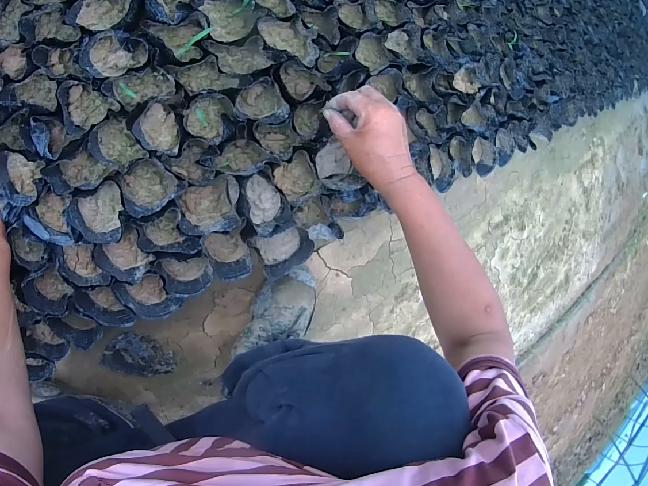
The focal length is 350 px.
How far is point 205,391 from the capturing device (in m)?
0.572

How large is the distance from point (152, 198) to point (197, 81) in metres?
0.156

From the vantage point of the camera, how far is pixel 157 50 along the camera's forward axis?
12.64 inches

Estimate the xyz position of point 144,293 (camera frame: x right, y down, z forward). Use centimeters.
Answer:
(-23.9, 6.8, 42.7)

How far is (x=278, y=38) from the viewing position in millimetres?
390

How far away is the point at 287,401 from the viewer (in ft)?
0.738

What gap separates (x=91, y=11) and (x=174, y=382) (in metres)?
0.584

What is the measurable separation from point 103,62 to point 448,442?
0.486m

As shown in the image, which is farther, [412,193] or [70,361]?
[70,361]

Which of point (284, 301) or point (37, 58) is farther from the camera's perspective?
point (284, 301)

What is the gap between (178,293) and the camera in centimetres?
42.5

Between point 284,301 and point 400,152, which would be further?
point 284,301

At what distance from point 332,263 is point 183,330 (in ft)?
0.879

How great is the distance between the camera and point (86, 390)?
47.2 cm

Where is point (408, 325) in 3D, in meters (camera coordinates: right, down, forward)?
(0.187, 0.174, 0.735)

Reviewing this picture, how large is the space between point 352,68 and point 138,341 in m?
0.501

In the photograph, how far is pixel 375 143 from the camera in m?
0.368

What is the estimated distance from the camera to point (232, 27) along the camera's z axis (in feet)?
1.198

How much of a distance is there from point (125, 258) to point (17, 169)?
0.614ft

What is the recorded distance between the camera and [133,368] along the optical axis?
495 millimetres

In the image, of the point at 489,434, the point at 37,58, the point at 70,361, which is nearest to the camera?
the point at 489,434

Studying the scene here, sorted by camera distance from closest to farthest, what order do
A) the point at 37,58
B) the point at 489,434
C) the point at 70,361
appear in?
the point at 489,434 → the point at 37,58 → the point at 70,361

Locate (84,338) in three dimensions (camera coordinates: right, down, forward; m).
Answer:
(-0.329, 0.134, 0.397)
